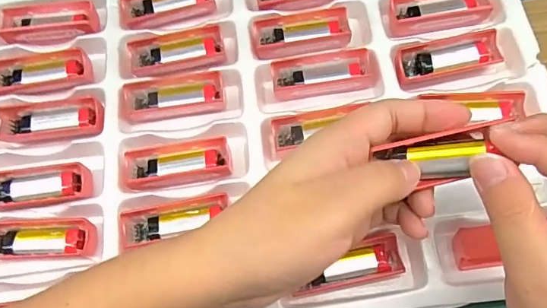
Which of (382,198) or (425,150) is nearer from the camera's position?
(382,198)

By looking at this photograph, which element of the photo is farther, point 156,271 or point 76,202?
point 76,202

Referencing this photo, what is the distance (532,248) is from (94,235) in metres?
0.285

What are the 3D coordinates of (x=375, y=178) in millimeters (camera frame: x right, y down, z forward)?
(48, 11, 212)

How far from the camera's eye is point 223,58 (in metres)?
0.403

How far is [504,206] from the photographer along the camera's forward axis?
0.210 meters

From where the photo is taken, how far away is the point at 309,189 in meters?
0.204

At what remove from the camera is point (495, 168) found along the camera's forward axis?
0.212 m

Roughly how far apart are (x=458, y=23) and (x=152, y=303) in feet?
1.058

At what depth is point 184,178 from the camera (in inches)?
13.73

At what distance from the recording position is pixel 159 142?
363 mm

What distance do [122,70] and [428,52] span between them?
0.822ft

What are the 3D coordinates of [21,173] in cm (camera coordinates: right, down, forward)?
(-19.3, 1.5, 35.9)

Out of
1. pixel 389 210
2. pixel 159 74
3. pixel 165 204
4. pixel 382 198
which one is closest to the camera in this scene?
pixel 382 198

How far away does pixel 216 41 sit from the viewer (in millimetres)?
397

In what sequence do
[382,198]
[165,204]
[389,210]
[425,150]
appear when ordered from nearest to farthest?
[382,198] → [425,150] → [389,210] → [165,204]

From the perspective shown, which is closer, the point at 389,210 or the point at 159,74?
the point at 389,210

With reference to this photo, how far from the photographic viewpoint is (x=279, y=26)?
1.290ft

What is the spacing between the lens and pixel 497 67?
0.376 m

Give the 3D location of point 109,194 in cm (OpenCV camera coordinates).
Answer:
(-12.2, 3.0, 34.5)

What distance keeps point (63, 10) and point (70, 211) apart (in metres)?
0.187

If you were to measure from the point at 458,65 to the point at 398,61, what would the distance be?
48 mm

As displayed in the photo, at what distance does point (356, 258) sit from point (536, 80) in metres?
0.196
